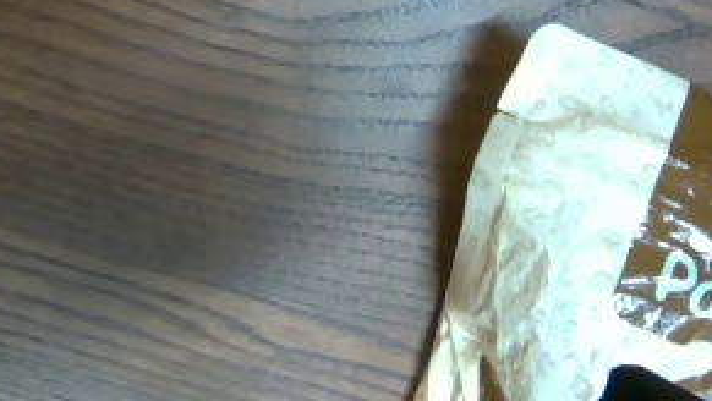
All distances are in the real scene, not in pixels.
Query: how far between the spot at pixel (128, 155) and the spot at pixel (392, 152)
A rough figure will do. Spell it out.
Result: Three inches.
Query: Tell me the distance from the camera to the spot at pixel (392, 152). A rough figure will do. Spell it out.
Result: Ten inches.
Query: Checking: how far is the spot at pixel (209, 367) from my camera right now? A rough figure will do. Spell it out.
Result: Ten inches.
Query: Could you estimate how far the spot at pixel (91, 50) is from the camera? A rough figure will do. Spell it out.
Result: Nine inches.
